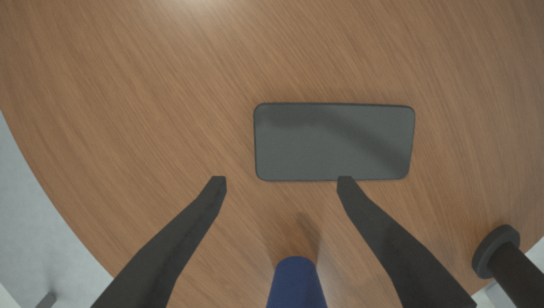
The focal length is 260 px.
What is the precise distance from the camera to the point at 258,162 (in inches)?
9.80

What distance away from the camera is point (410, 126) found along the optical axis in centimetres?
23.0

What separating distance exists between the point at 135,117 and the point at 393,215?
30.0 centimetres

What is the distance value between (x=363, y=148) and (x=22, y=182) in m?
2.311

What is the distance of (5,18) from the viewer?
0.213m

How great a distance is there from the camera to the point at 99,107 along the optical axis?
249 mm

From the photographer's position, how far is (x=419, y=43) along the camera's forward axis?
21.3 centimetres

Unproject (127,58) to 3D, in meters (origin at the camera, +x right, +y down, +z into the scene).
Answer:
(-0.150, -0.099, 0.232)

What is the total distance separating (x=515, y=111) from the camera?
22.2 cm

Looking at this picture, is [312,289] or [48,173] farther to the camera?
[48,173]

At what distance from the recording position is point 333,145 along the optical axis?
9.45 inches

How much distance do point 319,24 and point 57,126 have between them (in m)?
0.332

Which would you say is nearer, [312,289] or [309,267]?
[312,289]

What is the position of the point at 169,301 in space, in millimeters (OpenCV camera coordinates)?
(-153, 220, 331)

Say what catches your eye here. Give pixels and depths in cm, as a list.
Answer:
- cup (296,285): 23.6 cm
- phone (332,140): 23.9 cm

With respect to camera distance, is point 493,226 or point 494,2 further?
point 493,226

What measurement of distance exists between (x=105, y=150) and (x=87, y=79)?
0.085 metres

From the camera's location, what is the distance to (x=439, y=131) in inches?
9.34
